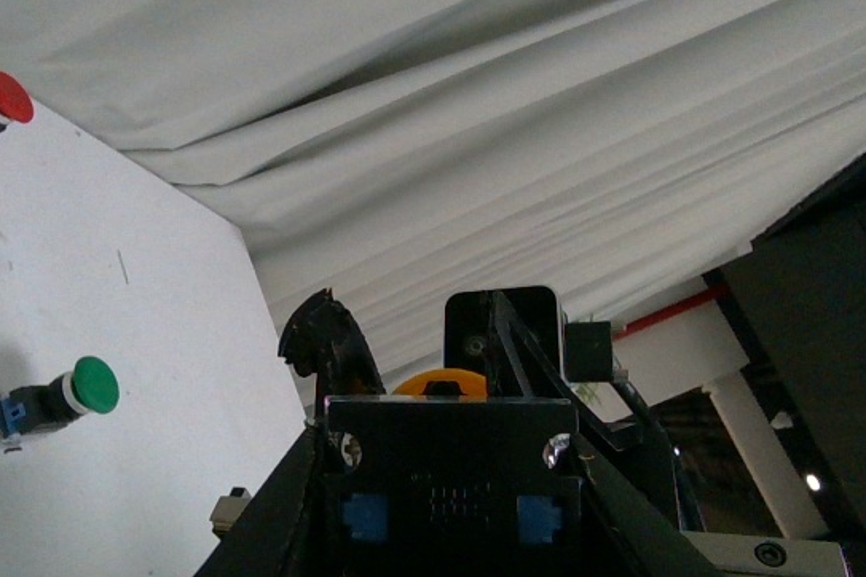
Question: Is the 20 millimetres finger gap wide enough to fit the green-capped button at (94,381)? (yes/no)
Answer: no

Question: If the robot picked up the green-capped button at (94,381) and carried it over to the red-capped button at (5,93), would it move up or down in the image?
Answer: up

